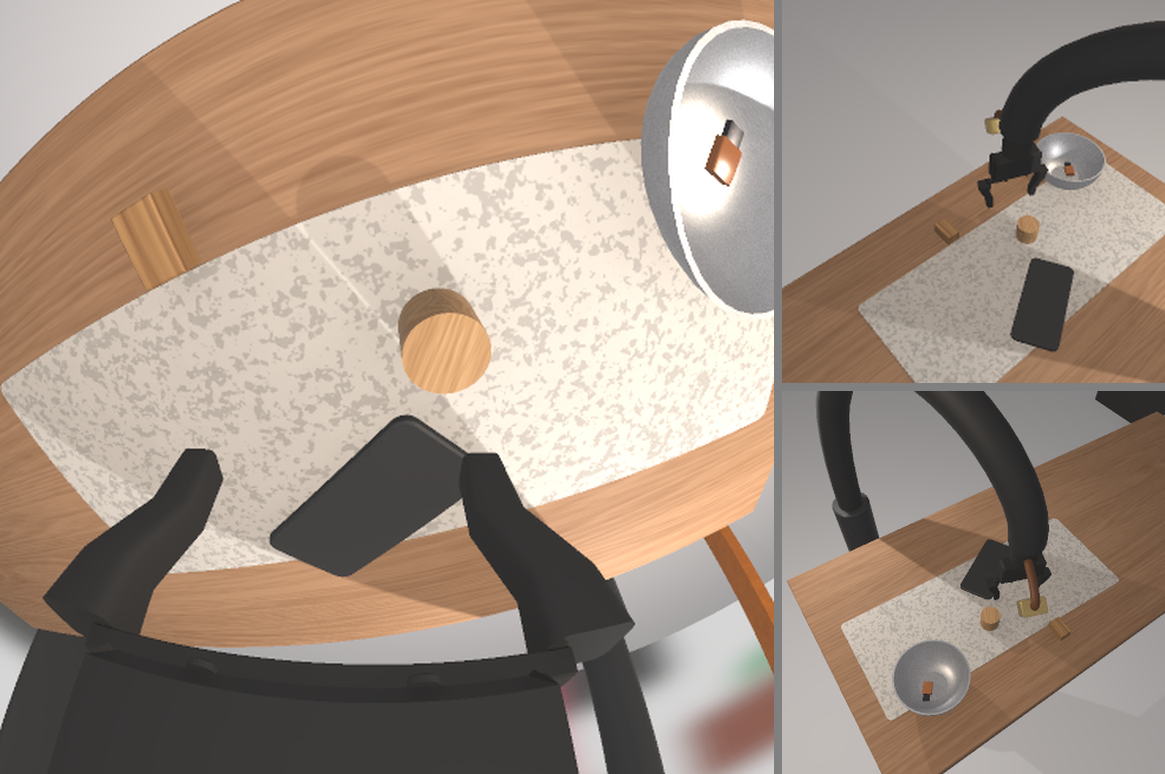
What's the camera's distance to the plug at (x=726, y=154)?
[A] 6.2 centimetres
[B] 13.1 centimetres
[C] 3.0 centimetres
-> B
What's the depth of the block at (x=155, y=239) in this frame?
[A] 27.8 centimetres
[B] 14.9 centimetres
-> B
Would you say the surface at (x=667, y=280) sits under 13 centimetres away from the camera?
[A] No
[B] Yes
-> A
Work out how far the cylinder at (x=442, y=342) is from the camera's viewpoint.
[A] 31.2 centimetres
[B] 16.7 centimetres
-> B
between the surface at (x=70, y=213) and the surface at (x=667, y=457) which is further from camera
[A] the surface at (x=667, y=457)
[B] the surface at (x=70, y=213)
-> A
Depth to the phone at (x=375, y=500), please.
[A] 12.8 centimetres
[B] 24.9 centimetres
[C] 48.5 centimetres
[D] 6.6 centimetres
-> B
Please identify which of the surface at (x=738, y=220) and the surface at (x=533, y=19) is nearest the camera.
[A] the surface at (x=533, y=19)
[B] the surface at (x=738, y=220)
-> A
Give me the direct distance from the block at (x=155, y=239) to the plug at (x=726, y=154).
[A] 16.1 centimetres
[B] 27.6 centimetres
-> B
